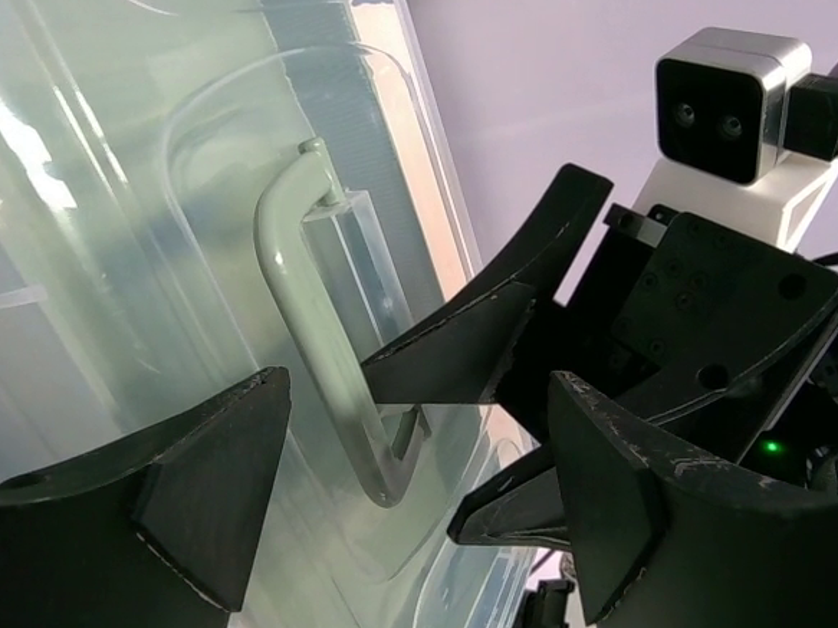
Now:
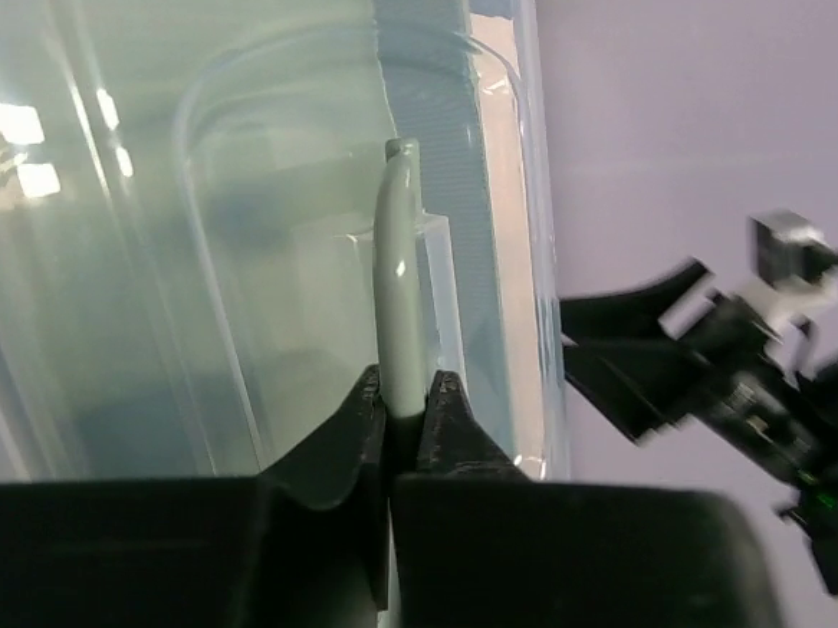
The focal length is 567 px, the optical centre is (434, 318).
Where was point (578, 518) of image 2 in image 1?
on the gripper
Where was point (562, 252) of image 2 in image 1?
[483, 208]
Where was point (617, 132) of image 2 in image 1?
[511, 89]
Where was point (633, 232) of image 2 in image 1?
[542, 178]
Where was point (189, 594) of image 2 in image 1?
on the gripper
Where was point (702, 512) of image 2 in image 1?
on the gripper
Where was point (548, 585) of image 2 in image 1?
on the gripper
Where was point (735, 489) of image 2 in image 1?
on the gripper
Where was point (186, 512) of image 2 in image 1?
on the gripper
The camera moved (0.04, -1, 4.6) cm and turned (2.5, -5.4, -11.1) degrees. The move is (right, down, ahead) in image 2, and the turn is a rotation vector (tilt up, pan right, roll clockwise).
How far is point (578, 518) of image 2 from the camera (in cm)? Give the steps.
In image 1: it moves with the camera, so can't triangulate
Depth by eye ≈ 3.2 cm
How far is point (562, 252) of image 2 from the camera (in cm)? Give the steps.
In image 1: (483, 208)
Lens distortion: small
Without the rotation = (483, 208) rotated by (-2.5, 5.4, 11.1) degrees = (555, 249)
Parallax in x = 555 - 562 = -7 px, too small to triangulate
Depth by eye ≈ 72.5 cm
